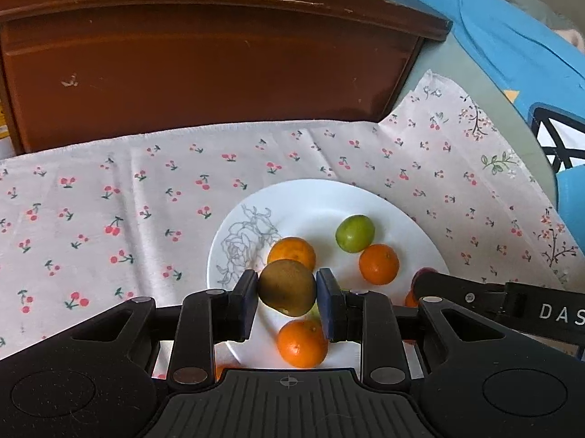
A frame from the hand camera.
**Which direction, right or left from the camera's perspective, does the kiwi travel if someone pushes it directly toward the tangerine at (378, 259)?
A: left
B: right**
B

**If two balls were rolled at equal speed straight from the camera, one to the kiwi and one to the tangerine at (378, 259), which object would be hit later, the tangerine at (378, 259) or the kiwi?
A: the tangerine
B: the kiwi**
A

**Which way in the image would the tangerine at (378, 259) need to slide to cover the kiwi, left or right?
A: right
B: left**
B

